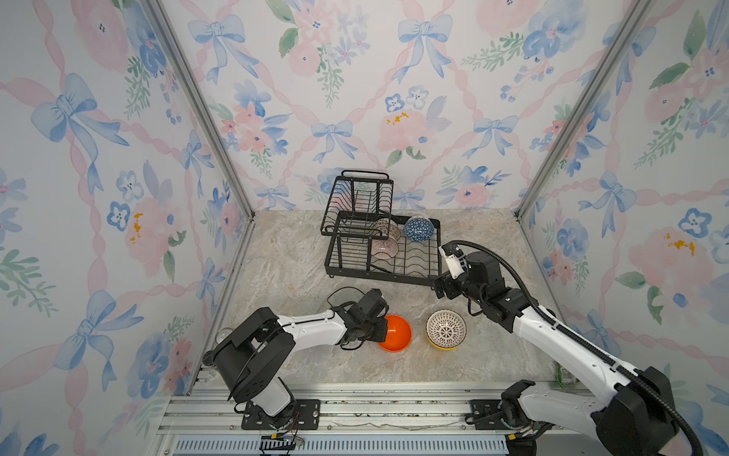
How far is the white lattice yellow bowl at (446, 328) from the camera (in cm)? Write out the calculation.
Physical size: about 11.8 cm
Edges: (446, 308), (446, 349)
Size in pixels = 349 - 308 = 41 px
Focal length: about 280 px
Depth = focal length * physical size / size in pixels = 280 * 11.8 / 41 = 80.6 cm
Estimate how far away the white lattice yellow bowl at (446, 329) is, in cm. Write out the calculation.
Physical size: about 12.4 cm
Edges: (424, 329), (467, 329)
Size in pixels = 467 - 424 = 43 px
Depth = focal length * physical size / size in pixels = 280 * 12.4 / 43 = 80.7 cm
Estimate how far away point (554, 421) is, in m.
0.569
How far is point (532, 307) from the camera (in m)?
0.536
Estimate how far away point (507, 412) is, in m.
0.669
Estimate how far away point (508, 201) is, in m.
1.241
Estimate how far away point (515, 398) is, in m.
0.649
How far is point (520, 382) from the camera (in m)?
0.699
